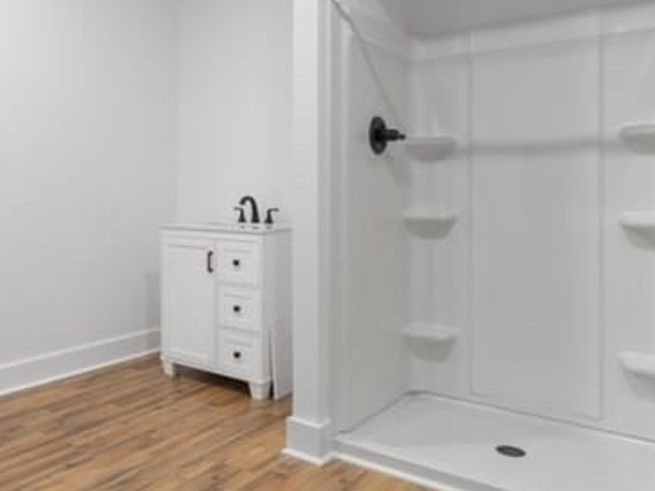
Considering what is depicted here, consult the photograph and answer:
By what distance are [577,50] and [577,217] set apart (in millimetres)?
714

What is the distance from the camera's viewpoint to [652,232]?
2.70m

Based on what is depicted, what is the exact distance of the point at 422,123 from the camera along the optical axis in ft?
10.3

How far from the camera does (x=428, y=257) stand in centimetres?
322

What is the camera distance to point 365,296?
2.84 metres

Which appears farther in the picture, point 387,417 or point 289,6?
point 289,6

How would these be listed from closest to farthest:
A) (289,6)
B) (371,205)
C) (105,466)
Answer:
(105,466) → (371,205) → (289,6)

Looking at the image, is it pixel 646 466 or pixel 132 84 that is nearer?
pixel 646 466

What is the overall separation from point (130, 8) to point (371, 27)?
6.03 ft

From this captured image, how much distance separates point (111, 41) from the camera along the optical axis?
3652mm

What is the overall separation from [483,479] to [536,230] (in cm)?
115

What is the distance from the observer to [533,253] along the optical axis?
298 cm

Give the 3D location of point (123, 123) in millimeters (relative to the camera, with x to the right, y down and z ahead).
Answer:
(-1287, -769, 3783)

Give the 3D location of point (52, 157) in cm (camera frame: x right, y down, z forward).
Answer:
(-156, -50, 336)

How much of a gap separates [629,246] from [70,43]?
301cm

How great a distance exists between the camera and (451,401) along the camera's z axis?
10.5 feet

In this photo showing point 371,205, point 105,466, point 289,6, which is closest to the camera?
point 105,466

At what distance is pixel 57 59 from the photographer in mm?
3339

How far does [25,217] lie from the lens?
10.6 ft

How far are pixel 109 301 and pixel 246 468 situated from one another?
173 centimetres

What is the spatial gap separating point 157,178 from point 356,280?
6.27 feet

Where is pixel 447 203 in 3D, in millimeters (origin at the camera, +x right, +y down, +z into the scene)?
(573, -211, 3172)
